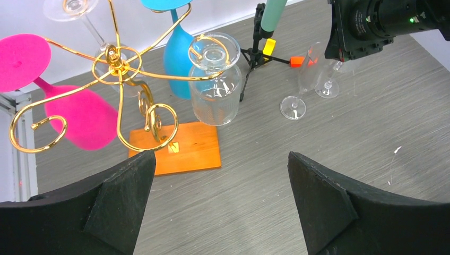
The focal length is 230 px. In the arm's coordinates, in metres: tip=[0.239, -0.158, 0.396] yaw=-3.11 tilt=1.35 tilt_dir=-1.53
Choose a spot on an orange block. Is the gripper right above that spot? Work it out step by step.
Orange block: pixel (191, 154)
Spot straight below the gripper: (227, 219)
Gap right in the image ≈ -0.082 m
Gap up in the image ≈ 0.140 m
Image right, in the arm's axes = (cos(yaw), sin(yaw)) = (cos(-3.11), sin(-3.11)) = (-1.000, -0.032)
Image up, in the arm's axes = (-sin(yaw), cos(yaw)) = (0.032, -1.000)
Move = gap right × image right + gap up × image up = -0.082 × (-1.000, -0.032) + 0.140 × (0.032, -1.000) = (0.086, -0.137) m
Target = tip + move = (0.239, -0.158) + (0.086, -0.137) = (0.325, -0.295) m
Distance to move = √(0.086² + (-0.137)²) = 0.162 m
Lined up (within 0.02 m)? 0.162 ≥ 0.02, so no
